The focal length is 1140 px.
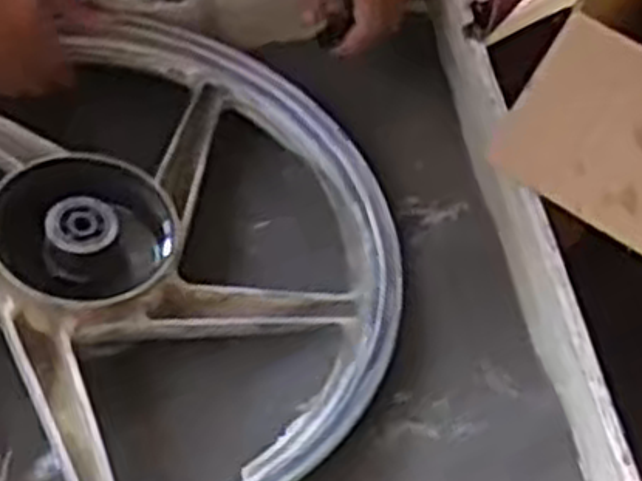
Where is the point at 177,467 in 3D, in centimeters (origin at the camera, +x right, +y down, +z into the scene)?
(-9.2, 14.6, 72.6)

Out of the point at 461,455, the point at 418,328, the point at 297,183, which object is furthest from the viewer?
the point at 297,183

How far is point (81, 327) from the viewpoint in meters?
0.743

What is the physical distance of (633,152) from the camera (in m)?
0.733

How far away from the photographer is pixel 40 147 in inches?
31.99

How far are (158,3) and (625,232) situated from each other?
0.407 metres

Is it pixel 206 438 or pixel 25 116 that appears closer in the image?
pixel 206 438

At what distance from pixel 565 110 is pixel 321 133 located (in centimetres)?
20.6

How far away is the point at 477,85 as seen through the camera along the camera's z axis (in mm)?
845

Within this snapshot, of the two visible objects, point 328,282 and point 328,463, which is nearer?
point 328,463

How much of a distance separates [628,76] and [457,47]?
17.0 centimetres

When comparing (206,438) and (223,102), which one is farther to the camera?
(223,102)

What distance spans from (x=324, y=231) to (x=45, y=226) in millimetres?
204

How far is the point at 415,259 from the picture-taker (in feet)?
2.668

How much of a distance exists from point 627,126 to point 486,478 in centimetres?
24.4

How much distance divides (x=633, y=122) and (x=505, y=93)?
115 mm

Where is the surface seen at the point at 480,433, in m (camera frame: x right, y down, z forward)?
(0.101, 0.123, 0.718)

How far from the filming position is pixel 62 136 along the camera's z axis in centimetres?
85.6

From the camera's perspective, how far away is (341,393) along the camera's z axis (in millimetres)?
752

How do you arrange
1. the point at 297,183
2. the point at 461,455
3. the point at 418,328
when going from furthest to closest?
1. the point at 297,183
2. the point at 418,328
3. the point at 461,455

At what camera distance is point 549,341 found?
0.753 meters

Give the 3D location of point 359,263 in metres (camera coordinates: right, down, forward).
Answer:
(0.028, 0.017, 0.825)

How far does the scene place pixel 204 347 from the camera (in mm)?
797
